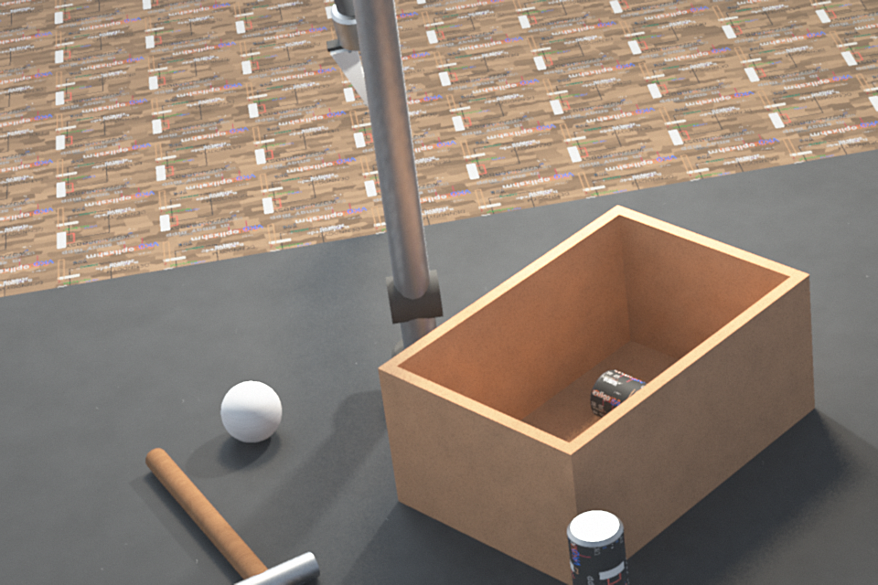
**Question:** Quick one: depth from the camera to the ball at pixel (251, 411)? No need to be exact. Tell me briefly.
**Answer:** Somewhere near 2.7 m.

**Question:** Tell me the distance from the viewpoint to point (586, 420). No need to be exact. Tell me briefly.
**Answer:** Maybe 2.7 m.

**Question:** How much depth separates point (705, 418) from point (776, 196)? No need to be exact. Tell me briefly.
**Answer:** By about 0.5 m.

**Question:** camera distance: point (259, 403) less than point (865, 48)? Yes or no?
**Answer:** yes

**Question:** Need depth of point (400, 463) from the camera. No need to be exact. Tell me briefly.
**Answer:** 2.6 m from the camera.

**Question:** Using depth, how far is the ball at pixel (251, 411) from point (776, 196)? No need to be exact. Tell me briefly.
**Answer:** About 0.8 m apart.

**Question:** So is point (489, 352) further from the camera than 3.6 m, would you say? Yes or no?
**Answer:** no

